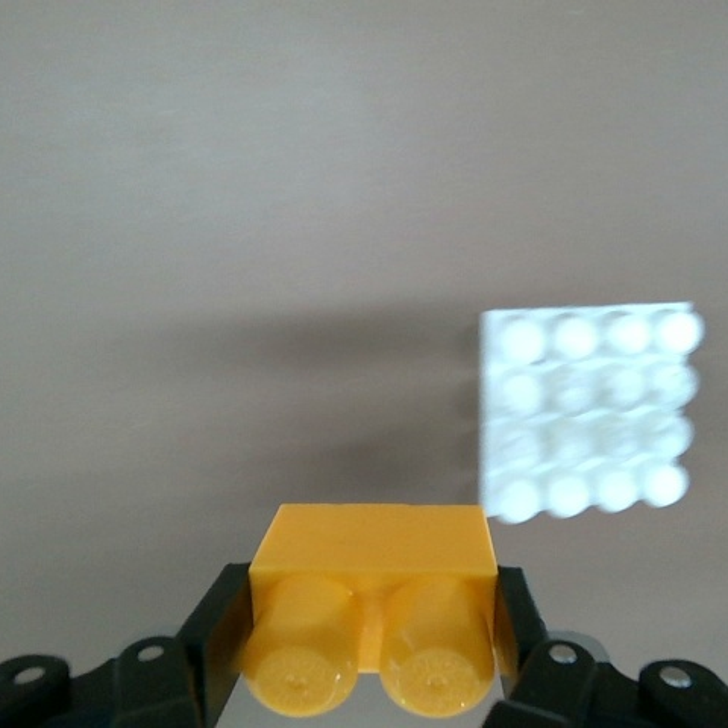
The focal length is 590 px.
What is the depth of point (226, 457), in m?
0.333
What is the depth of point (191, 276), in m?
0.308
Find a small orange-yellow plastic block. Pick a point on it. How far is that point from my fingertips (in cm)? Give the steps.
Where the fingertips would meet: at (374, 592), depth ≈ 16.4 cm
Small orange-yellow plastic block: at (381, 590), depth ≈ 13.8 cm
Forward = object depth - fingertip depth = 13.8 - 16.4 = -2.6 cm
Right of the fingertips ≈ 0.3 cm
Down from the fingertips ≈ -1.1 cm
Total distance = √(forward² + right² + down²) = √((-2.6)² + 0.3² + (-1.1)²) = 2.8 cm
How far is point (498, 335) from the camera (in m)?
0.327
